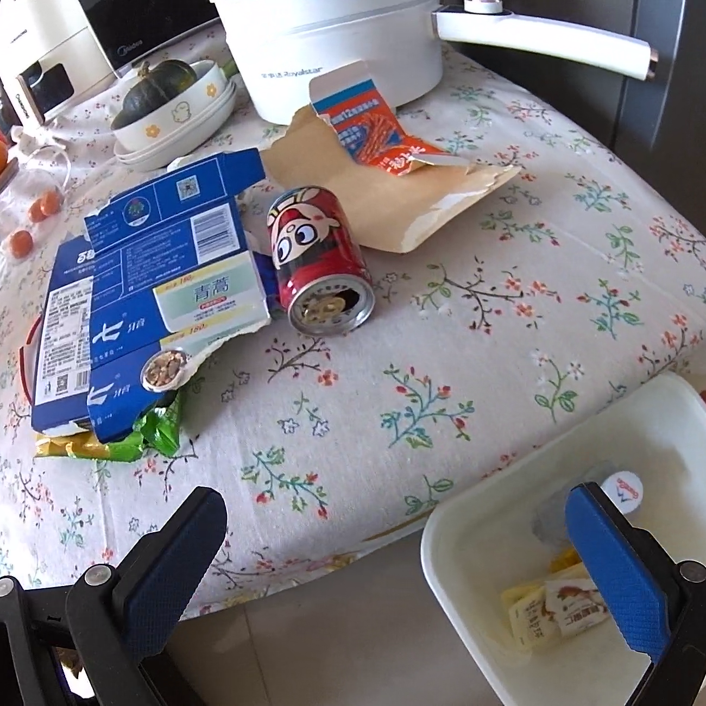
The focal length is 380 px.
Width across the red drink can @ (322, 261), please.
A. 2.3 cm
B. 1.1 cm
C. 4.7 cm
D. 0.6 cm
C
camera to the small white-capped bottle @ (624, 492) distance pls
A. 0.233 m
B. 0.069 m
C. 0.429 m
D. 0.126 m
A
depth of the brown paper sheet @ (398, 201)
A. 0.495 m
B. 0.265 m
B
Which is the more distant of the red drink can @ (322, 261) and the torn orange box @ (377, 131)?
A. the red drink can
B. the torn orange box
B
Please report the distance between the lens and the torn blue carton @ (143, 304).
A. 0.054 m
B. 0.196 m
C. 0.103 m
B
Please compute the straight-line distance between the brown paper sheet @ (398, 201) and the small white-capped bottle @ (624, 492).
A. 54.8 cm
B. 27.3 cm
B
